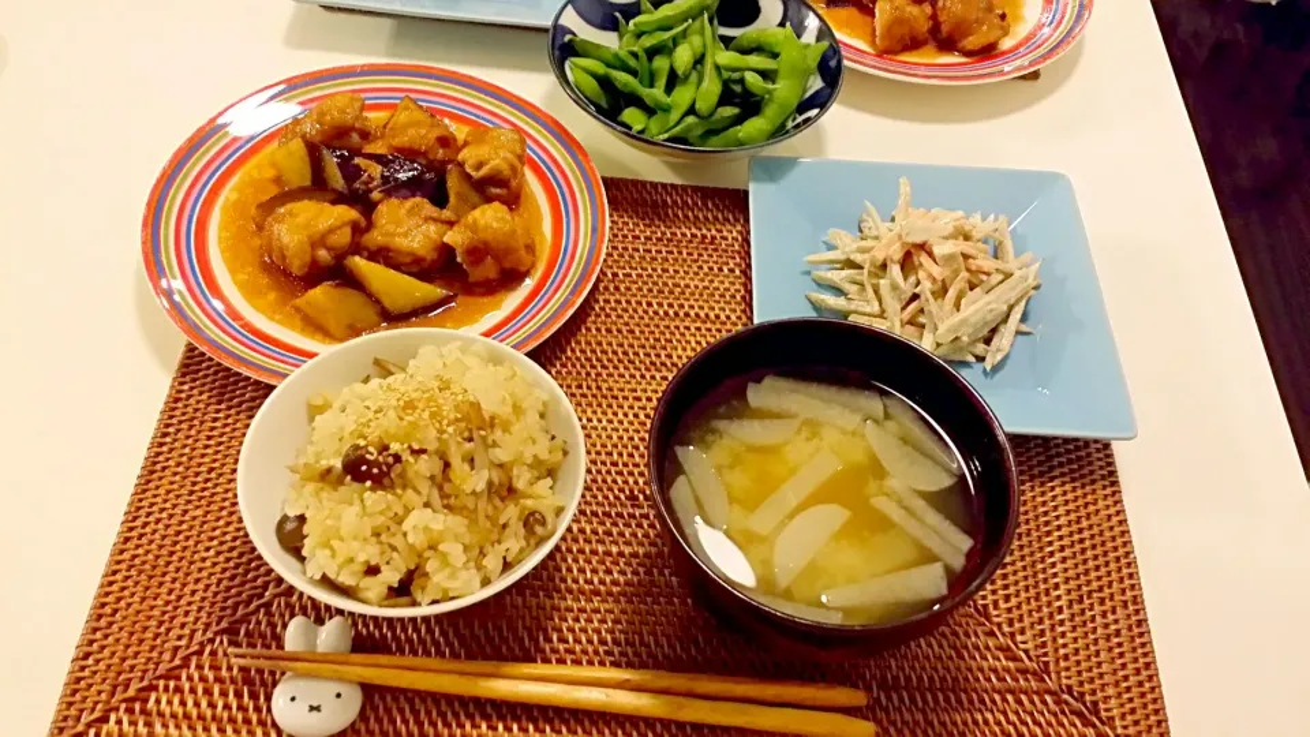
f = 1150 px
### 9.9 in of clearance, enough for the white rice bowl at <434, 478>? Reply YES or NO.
YES

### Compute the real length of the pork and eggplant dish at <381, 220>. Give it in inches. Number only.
5.2

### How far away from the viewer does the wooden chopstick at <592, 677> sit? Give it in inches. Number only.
15.0

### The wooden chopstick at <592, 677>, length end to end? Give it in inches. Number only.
8.2

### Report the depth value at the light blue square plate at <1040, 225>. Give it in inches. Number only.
20.1

